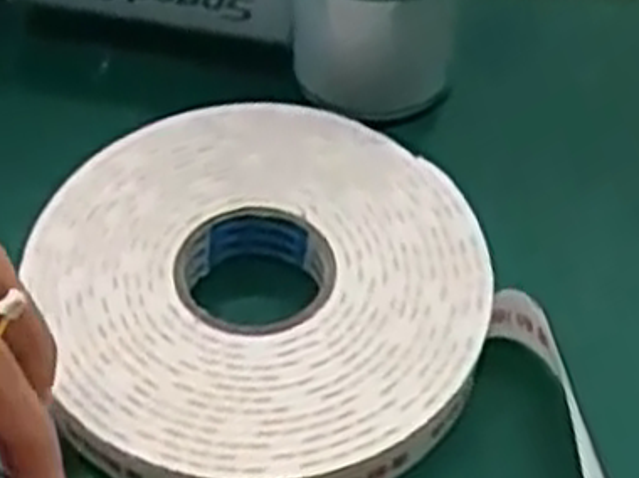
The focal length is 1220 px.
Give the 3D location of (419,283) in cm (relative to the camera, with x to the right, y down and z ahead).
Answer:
(2.7, 1.2, 32.6)

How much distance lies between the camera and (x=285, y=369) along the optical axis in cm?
30.9

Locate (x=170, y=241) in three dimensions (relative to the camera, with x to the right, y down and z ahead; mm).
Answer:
(-41, 1, 334)

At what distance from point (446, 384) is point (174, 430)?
0.224ft

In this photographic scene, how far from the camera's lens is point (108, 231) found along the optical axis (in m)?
0.34

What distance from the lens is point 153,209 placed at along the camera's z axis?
1.120ft

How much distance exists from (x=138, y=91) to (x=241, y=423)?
141 mm

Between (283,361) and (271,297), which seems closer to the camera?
(283,361)

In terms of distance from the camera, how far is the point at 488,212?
0.36m

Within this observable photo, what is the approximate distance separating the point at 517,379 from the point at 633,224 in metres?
0.07

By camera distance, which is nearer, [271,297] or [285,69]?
[271,297]

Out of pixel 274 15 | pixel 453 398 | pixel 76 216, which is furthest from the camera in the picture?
pixel 274 15

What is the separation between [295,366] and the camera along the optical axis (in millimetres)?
309

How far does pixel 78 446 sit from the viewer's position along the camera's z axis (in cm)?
30.7

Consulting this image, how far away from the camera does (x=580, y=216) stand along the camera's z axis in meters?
0.36

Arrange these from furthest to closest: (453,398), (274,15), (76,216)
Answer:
(274,15), (76,216), (453,398)

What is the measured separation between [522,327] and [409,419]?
0.05m

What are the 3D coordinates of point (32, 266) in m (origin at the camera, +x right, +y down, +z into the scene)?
(-0.079, 0.008, 0.334)

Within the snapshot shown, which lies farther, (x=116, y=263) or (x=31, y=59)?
(x=31, y=59)

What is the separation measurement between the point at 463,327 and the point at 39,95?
6.99 inches

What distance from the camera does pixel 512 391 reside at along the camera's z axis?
327 millimetres

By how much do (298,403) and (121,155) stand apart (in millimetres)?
96

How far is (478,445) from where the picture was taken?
1.047 feet
